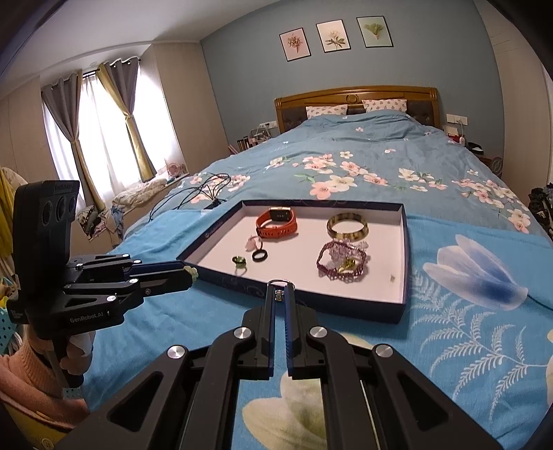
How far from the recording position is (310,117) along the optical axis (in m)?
1.911

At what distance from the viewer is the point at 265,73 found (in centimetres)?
196.5

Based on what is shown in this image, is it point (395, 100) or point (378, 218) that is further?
point (395, 100)

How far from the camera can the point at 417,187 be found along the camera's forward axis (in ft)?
1.808

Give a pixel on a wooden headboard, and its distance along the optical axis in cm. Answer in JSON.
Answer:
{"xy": [356, 100], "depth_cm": 168.0}

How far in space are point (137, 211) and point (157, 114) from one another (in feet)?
4.207

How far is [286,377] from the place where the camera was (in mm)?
154

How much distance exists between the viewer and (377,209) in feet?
0.979

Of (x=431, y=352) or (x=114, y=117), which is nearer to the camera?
(x=431, y=352)

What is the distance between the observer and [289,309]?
9.5cm

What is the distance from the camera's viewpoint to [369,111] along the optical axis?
158.5 centimetres

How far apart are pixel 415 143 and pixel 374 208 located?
1.099m

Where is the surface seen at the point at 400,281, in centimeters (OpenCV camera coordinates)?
(13.6, 4.6, 20.3)

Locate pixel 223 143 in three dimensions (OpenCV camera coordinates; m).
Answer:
(-0.791, -1.393, 2.781)

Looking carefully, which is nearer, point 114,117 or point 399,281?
point 399,281

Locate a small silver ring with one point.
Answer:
(281, 283)

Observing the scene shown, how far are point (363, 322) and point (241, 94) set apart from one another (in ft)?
9.632

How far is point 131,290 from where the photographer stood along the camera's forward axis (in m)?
0.123

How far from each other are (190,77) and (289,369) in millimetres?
3157
